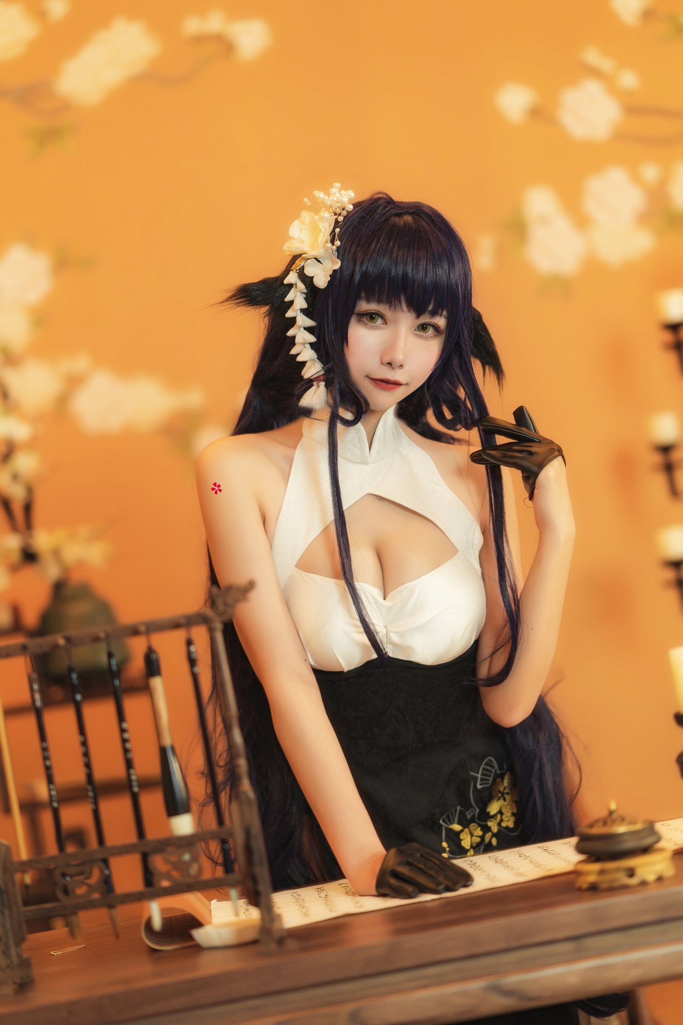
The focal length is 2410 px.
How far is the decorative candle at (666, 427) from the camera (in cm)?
420.0
